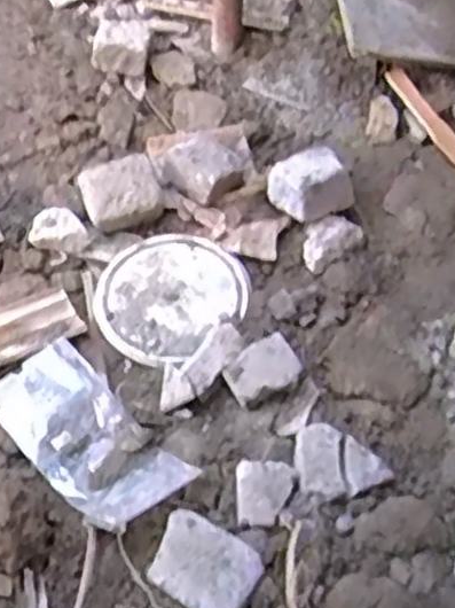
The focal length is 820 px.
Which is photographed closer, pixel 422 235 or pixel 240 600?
pixel 240 600

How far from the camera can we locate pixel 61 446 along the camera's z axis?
816mm

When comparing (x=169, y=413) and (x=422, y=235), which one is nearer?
(x=169, y=413)

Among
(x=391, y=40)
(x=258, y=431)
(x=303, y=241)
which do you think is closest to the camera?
(x=258, y=431)

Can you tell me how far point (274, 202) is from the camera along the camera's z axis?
1.011 metres

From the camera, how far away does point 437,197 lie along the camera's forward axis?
1029 millimetres

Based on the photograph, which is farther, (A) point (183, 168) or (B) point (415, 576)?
(A) point (183, 168)

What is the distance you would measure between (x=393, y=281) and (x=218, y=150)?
0.267 m

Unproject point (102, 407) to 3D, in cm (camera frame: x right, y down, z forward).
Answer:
(-12.9, 10.7, 83.7)

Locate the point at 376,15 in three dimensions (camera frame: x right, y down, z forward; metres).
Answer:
(0.199, -0.387, 1.109)

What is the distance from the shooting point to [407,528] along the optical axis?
769 mm

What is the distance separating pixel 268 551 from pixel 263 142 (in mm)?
563

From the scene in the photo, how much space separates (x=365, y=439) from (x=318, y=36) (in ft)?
2.128

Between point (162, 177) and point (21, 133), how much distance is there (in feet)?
0.709

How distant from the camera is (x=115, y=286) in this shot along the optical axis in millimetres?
941

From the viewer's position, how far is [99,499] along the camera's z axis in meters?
0.771

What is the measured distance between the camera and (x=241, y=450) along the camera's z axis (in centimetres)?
83.6

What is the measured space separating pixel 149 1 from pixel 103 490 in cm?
81.5

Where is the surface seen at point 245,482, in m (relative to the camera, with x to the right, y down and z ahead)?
(0.017, 0.170, 0.784)

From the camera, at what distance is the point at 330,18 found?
1198 mm

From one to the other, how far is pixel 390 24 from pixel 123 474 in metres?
0.709

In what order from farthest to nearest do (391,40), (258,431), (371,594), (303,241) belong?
(391,40) → (303,241) → (258,431) → (371,594)

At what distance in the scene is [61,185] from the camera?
1035 millimetres
